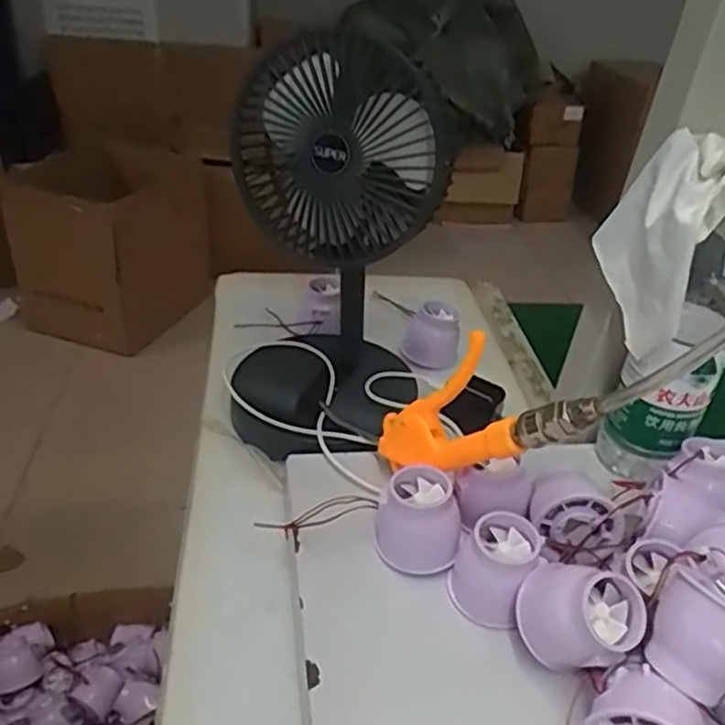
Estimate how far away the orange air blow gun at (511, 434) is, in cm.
46.5
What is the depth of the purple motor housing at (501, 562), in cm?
44.4
